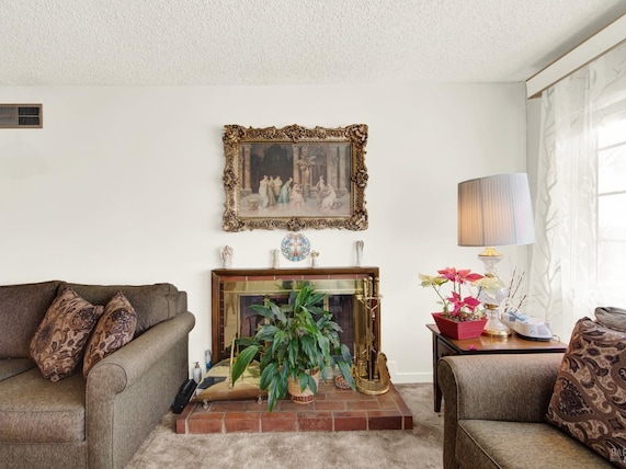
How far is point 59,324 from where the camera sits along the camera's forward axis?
1.80 m

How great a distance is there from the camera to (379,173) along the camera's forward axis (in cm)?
267

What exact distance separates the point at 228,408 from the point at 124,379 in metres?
0.77

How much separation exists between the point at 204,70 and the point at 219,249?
136 cm

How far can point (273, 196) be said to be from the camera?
261cm

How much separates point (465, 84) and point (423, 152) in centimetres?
66

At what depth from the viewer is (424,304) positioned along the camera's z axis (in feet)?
8.88

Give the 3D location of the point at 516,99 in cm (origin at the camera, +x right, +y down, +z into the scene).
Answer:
(167, -111, 273)

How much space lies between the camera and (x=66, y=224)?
2.51 m

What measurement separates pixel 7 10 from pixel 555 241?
3649 mm

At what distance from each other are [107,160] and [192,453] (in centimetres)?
221

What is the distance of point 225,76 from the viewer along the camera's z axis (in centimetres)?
245

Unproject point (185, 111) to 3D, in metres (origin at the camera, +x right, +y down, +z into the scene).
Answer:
(-1.04, -1.01, 2.58)

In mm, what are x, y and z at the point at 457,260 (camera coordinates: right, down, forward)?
(1189, 213, 2720)

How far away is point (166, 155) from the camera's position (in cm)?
257

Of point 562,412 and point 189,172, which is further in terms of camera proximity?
point 189,172

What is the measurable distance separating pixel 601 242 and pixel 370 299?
4.78 ft

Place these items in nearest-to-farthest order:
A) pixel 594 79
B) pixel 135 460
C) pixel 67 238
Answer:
pixel 135 460
pixel 594 79
pixel 67 238

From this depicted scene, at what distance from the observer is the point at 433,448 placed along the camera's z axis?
6.00 feet

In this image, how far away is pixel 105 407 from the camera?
144 centimetres

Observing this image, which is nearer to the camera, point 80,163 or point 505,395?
point 505,395

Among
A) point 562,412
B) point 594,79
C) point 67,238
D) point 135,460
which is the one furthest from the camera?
point 67,238

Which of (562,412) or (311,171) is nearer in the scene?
(562,412)
